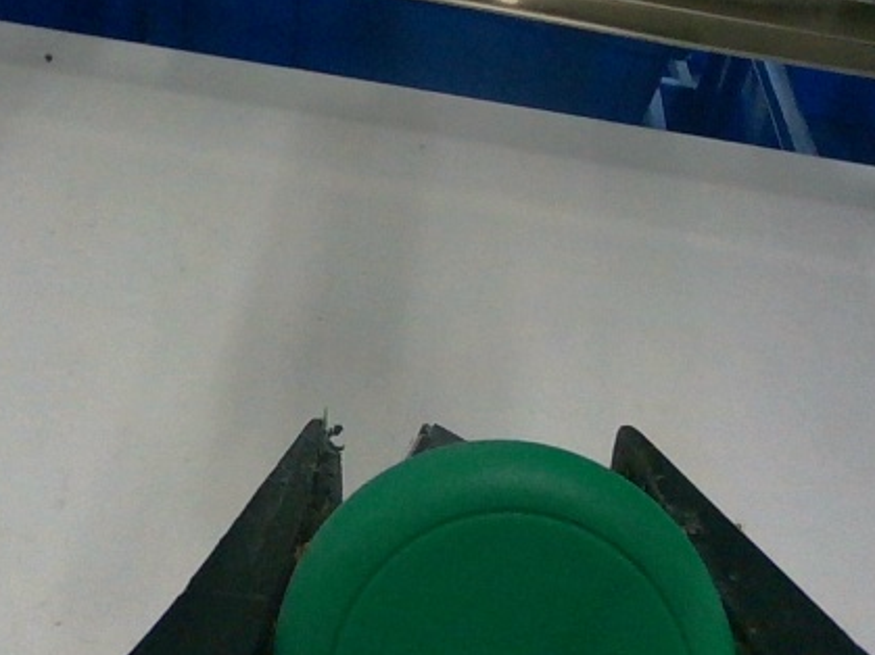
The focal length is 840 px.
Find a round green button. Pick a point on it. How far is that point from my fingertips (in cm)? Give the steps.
Where the fingertips would meet: pixel (468, 447), depth ~ 10.1 cm
Round green button: pixel (495, 591), depth ~ 6.5 cm
Forward = object depth - fingertip depth = 6.5 - 10.1 = -3.6 cm
Right of the fingertips ~ -0.1 cm
Down from the fingertips ~ 0.3 cm
Total distance = sqrt(forward**2 + right**2 + down**2) = sqrt((-3.6)**2 + (-0.1)**2 + 0.3**2) = 3.6 cm
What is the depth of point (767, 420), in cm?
33.8
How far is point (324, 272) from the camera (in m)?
0.363
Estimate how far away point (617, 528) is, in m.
0.066
